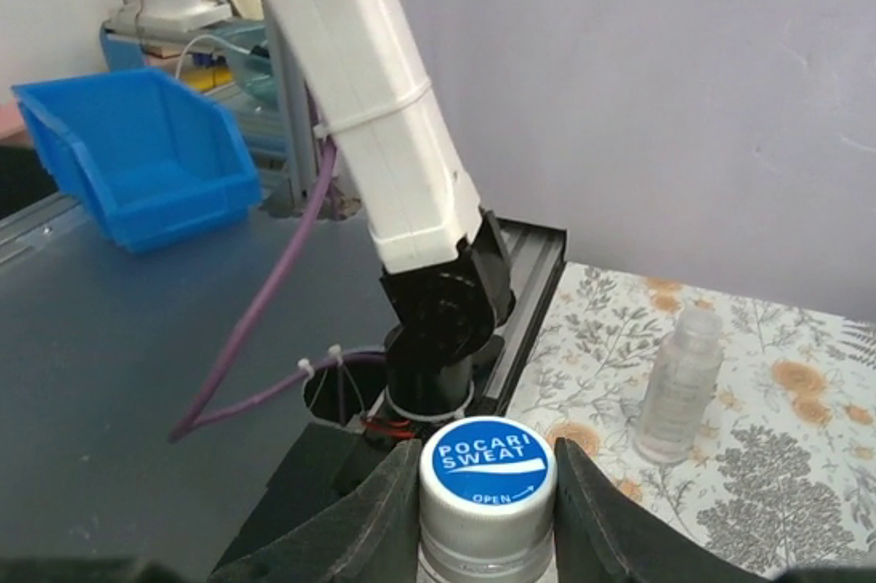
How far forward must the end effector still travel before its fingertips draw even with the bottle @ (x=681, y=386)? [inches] I'd say 6.8 in.
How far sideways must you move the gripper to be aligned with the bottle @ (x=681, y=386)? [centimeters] Probably 11.9 cm right.
